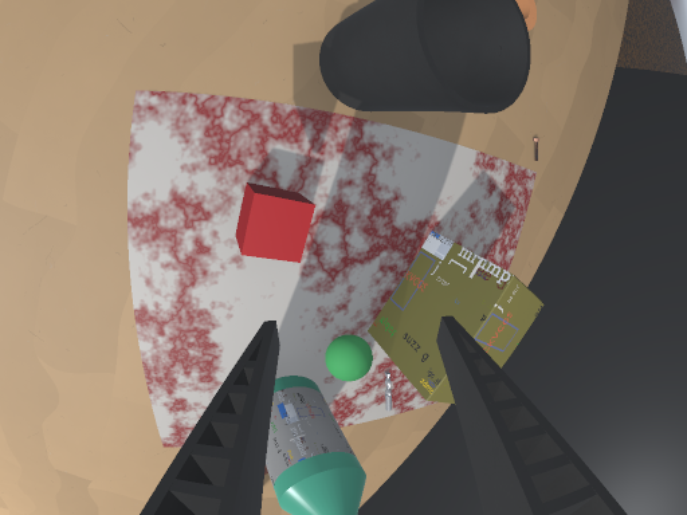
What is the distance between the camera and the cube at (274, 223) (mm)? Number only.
182
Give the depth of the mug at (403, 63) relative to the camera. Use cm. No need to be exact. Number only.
12
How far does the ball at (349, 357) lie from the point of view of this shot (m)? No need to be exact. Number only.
0.25
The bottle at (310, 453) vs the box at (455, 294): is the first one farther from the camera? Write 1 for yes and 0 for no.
0
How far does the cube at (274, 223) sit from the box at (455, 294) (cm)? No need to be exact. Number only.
14
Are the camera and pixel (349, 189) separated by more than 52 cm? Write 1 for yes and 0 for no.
0
